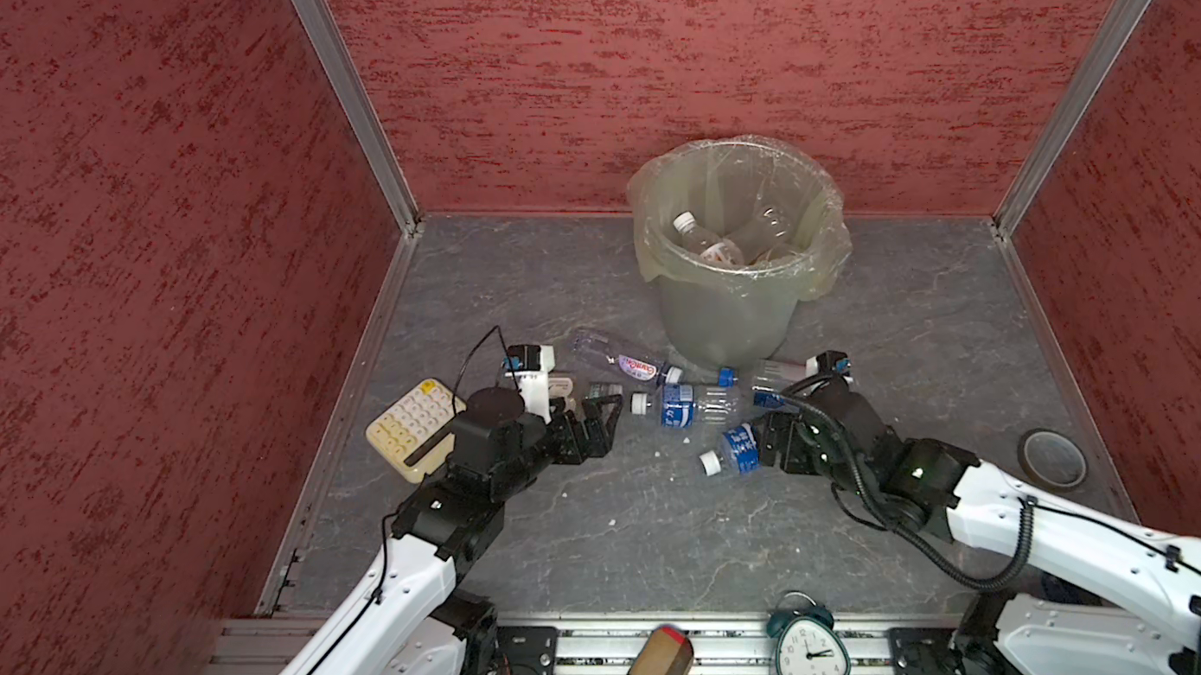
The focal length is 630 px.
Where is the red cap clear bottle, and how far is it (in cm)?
(768, 232), 96.5 cm
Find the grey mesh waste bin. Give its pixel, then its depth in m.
(734, 235), 1.030 m
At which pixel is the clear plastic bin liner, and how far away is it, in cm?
(735, 203), 101.4 cm
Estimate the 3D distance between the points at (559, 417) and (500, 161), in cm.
62.8
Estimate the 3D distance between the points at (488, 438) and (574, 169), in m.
0.691
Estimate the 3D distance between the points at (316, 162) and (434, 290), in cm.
28.8
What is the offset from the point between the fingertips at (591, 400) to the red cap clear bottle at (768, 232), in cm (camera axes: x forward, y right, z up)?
14.6, 25.1, 23.0
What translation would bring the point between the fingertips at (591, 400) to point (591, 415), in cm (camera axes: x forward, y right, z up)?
-9.5, 1.4, 0.2
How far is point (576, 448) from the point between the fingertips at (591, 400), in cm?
10.9
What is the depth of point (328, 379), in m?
1.021
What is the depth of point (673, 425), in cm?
93.0
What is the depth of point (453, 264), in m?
1.176
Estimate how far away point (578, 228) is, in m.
1.227
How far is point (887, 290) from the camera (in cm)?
112.7
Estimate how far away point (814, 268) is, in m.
0.803
